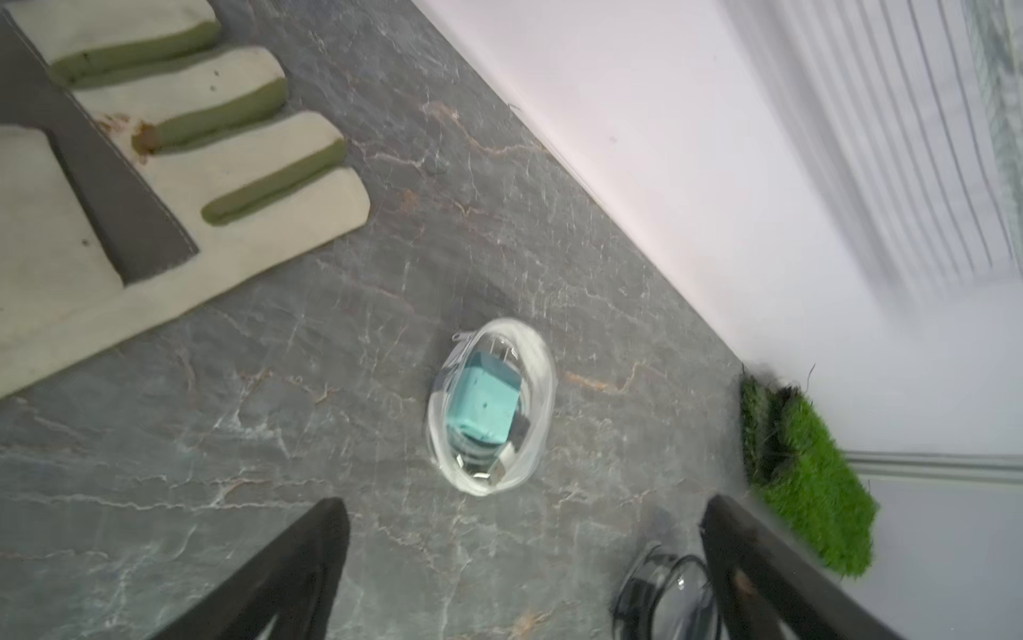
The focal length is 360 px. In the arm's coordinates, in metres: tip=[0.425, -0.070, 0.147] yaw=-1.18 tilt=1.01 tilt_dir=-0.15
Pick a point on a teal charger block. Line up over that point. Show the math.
Teal charger block: pixel (485, 398)
Where the gripper would land: (355, 484)
Error right in the picture ≈ 0.061 m
Error up in the picture ≈ 0.045 m
Picture right, in the arm's axes = (cos(yaw), sin(yaw)) = (cos(-1.18), sin(-1.18)) = (0.381, -0.925)
Picture up, in the arm's axes = (-sin(yaw), cos(yaw)) = (0.925, 0.381)
Move = error right × picture right + error up × picture up = 0.061 × (0.381, -0.925) + 0.045 × (0.925, 0.381) = (0.065, -0.039) m
Target = tip + move = (0.425, -0.070) + (0.065, -0.039) = (0.490, -0.109) m
Distance to move = √(0.065² + (-0.039)²) = 0.076 m
Lined up already (within 0.02 m)? 0.076 ≥ 0.02, so no
